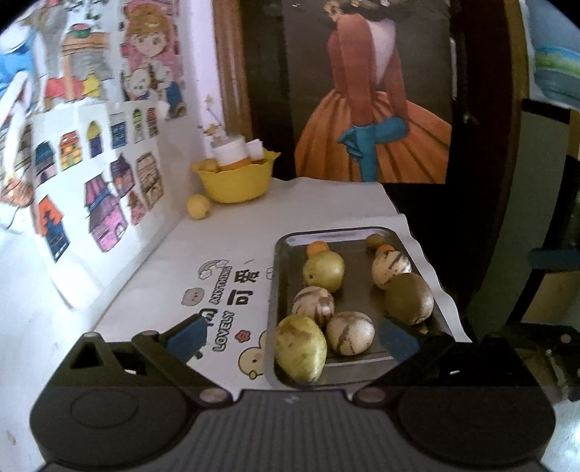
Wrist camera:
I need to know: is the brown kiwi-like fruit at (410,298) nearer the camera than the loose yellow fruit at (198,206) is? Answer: Yes.
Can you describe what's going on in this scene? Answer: A black two-fingered gripper points toward a white table, where a dark tray holds a group of rounded, fruit-like objects in yellows and browns. Behind it are a yellow container with things in it and a large picture of a figure in an orange skirt. Colourful pictures decorate the white surface on the left.
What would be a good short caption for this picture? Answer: Gripper facing a tray of round fruit-like objects
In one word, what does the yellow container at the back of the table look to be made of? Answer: Plastic
